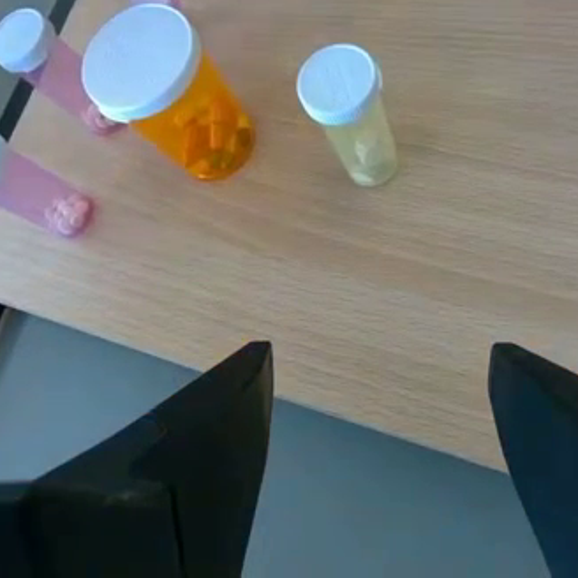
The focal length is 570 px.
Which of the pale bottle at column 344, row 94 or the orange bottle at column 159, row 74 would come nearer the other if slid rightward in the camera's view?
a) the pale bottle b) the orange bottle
b) the orange bottle
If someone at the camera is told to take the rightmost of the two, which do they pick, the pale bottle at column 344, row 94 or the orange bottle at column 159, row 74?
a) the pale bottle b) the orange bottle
a) the pale bottle
